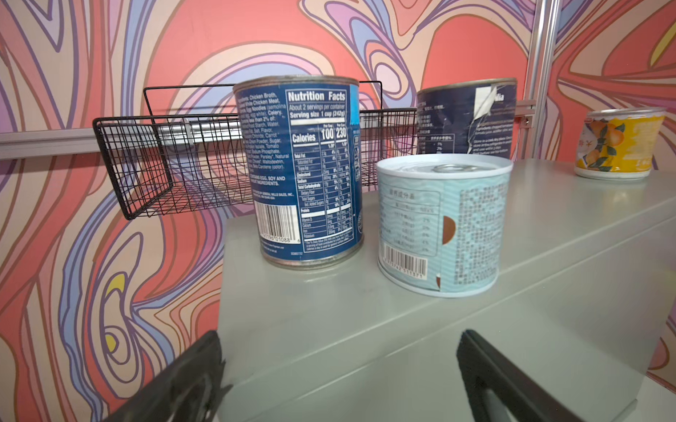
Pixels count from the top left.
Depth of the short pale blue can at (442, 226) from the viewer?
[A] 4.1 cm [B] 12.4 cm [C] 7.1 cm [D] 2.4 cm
B
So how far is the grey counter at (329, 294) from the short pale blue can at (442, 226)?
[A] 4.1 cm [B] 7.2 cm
B
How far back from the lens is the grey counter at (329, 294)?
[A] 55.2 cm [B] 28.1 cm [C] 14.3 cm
C
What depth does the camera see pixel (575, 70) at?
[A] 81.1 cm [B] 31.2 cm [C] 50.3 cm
C
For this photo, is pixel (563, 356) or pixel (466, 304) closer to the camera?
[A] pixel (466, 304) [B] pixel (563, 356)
A
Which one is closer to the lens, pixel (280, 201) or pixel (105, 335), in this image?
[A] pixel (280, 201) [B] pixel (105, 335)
A
